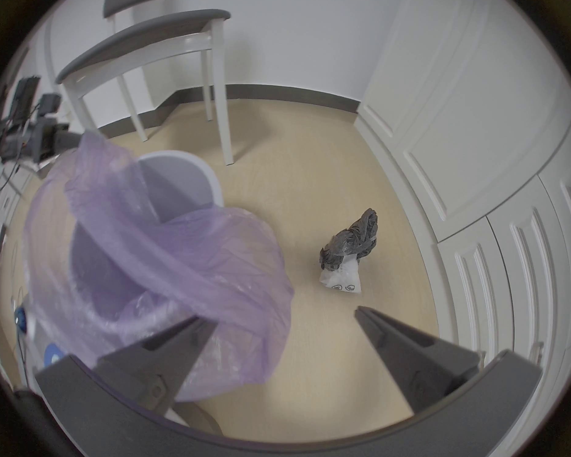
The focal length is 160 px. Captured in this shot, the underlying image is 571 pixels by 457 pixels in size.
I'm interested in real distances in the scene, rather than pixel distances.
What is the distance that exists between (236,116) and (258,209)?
57.5 centimetres

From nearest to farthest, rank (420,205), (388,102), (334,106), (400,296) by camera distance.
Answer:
(400,296) → (420,205) → (388,102) → (334,106)

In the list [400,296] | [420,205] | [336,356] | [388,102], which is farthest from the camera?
[388,102]

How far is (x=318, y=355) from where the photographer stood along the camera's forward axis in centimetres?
28.8

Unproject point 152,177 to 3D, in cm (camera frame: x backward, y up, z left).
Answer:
(-19.6, 8.0, 20.7)

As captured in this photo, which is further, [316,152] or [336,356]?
[316,152]

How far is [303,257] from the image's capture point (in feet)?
1.29

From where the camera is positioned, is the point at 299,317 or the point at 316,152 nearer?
the point at 299,317

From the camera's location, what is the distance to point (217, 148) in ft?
1.77

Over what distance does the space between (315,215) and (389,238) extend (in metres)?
0.26

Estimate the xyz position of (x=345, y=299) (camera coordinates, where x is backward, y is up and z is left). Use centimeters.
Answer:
(-35.4, -17.5, -14.9)

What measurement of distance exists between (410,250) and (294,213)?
413mm

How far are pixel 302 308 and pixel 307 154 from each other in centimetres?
53.8

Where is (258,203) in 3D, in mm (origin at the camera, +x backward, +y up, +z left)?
(-447, 71, 78)

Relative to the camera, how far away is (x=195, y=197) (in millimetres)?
228

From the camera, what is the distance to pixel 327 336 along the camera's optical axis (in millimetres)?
310

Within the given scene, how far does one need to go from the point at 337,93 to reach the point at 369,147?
0.46m

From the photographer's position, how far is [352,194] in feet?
1.71

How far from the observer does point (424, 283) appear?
15.79 inches

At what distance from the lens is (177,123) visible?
0.61 m

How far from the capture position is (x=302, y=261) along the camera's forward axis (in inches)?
15.24

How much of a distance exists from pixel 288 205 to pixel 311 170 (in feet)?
0.61
